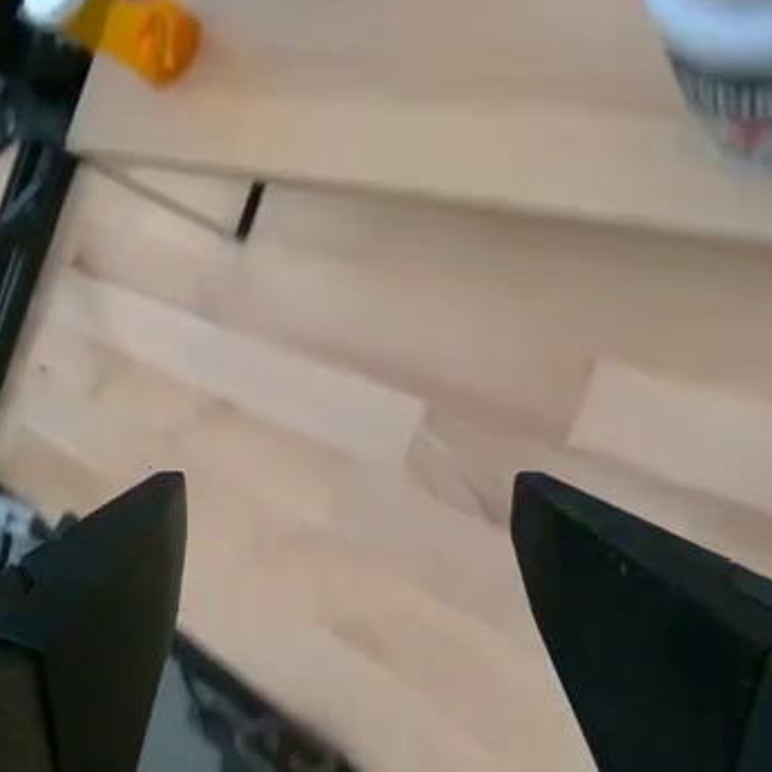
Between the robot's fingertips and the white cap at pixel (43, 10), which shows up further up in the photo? the white cap at pixel (43, 10)
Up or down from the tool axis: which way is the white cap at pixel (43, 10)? up
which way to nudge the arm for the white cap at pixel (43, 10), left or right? left
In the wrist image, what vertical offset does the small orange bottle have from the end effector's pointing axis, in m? up 0.086
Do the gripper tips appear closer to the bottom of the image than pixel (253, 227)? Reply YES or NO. YES
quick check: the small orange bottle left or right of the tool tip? left
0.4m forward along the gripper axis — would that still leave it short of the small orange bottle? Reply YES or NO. NO
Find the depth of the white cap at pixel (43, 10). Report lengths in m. 0.298
